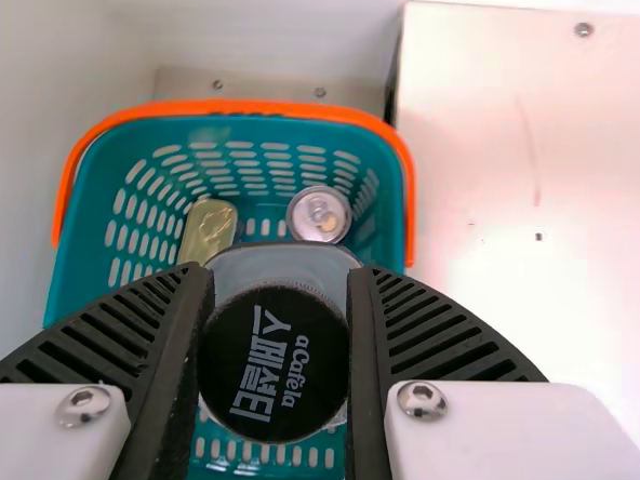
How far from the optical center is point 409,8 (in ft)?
1.33

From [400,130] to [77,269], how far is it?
0.29m

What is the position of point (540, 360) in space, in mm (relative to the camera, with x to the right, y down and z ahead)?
(180, 98, 347)

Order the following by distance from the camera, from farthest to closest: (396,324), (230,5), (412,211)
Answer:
1. (230,5)
2. (412,211)
3. (396,324)

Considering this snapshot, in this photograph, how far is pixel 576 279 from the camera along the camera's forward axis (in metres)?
0.36

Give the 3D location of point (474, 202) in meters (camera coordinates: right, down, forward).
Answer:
(0.135, -0.033, 0.371)

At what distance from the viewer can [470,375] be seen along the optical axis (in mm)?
80

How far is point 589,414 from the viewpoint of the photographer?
0.07 meters

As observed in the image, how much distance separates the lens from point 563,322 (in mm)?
351

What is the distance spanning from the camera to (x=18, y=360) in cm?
7.8

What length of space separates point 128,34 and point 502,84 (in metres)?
0.41

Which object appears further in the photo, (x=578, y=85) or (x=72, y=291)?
(x=578, y=85)

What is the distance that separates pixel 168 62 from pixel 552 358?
536 mm

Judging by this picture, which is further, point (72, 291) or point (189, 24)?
point (189, 24)

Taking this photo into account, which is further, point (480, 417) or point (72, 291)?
point (72, 291)

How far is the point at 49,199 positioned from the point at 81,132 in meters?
0.08

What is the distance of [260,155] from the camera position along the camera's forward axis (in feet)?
1.33

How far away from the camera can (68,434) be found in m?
0.06

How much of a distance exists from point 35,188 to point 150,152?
0.11 m

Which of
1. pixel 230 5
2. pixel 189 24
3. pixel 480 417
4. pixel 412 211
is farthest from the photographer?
pixel 189 24

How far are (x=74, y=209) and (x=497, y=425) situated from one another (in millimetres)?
332

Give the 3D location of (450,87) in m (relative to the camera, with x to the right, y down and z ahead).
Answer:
(0.121, -0.142, 0.390)

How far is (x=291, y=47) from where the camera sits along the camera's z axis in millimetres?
485
